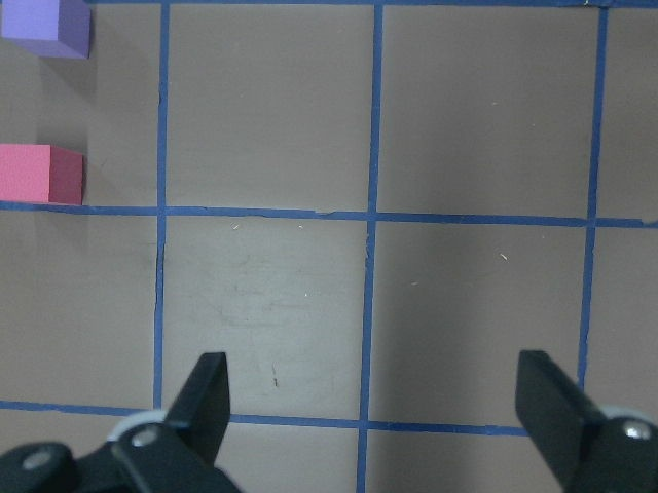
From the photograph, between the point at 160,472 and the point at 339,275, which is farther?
the point at 339,275

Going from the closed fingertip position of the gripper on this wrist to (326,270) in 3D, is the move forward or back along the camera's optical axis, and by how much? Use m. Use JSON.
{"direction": "forward", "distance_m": 0.382}

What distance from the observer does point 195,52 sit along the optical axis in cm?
53.8

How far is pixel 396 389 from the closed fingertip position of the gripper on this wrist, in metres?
0.41

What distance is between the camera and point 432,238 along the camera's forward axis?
1.753 ft

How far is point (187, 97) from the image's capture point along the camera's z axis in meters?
0.54

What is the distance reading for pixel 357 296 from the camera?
54.1 cm

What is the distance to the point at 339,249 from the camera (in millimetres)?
540

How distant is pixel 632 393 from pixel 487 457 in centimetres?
17.5

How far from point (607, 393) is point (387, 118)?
1.287 ft

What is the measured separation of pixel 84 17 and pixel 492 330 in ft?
1.87

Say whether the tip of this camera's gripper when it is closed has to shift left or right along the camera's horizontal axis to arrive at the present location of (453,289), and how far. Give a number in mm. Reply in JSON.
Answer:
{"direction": "right", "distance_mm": 118}

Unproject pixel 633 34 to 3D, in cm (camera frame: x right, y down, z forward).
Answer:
(31.9, -22.7, 51.5)

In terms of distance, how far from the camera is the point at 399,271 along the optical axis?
1.764ft

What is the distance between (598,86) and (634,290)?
226 millimetres

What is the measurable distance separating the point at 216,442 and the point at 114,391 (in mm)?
500

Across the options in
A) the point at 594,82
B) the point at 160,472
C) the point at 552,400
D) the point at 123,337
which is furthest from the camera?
the point at 123,337

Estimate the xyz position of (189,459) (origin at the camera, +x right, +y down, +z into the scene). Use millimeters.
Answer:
(-28, 40, 90)

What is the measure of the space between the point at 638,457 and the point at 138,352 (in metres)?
0.55

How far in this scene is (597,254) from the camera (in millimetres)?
527

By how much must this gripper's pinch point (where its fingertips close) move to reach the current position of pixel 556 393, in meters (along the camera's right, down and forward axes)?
(0.042, -0.002, -0.041)

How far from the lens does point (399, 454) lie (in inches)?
21.51

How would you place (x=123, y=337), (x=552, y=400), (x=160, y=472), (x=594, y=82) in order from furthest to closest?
(x=123, y=337)
(x=594, y=82)
(x=552, y=400)
(x=160, y=472)

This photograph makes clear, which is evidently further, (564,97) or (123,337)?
(123,337)

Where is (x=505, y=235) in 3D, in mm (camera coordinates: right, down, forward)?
(185, -10, 530)

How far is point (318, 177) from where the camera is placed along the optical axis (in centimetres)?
53.8

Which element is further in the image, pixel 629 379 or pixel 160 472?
pixel 629 379
